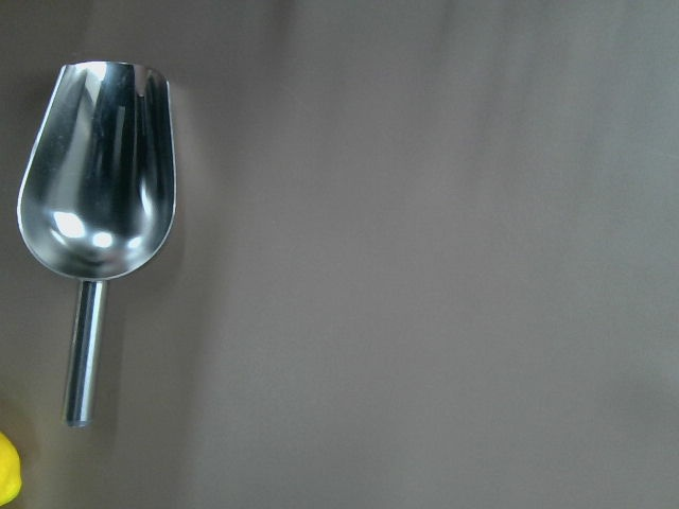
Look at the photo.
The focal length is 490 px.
distance camera the metal scoop
Answer in cm.
Answer: About 30.8 centimeters.
Estimate the camera's range to point (408, 226). Answer in cm.
Answer: Maybe 35.6 centimeters.
